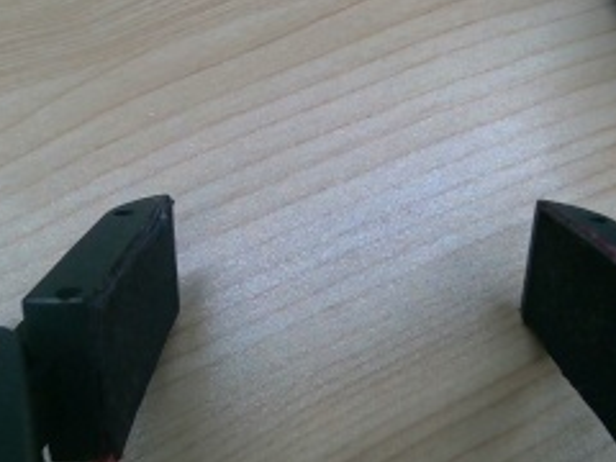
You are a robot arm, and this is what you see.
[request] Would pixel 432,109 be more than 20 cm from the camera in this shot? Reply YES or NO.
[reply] NO
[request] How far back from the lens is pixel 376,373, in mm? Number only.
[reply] 104
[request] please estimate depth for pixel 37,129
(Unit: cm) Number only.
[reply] 12.5
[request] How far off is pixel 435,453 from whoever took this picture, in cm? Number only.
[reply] 9.8
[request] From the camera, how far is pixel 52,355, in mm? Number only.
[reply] 64
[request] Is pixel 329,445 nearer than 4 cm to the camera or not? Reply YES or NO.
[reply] NO
